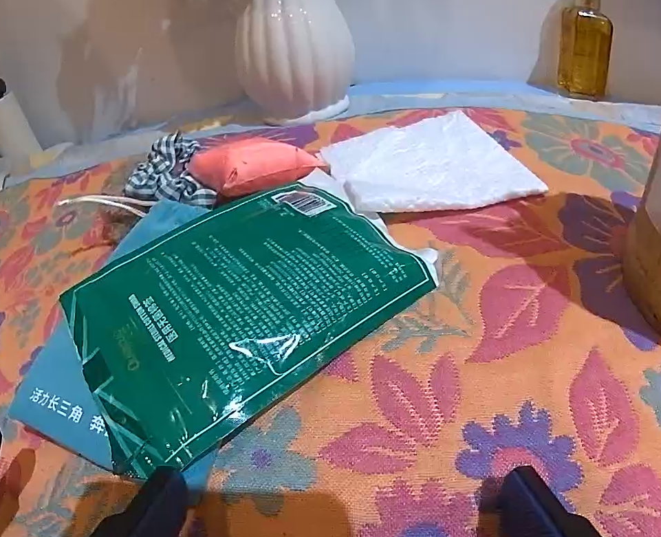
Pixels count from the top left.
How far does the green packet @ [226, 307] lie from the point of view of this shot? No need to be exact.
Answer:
14 centimetres
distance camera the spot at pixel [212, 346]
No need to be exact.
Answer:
13 centimetres
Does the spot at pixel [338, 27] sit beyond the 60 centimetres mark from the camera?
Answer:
no
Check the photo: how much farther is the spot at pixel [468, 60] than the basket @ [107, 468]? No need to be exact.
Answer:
I don't see any basket in this image.
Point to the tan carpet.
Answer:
I can't find the tan carpet in this picture.
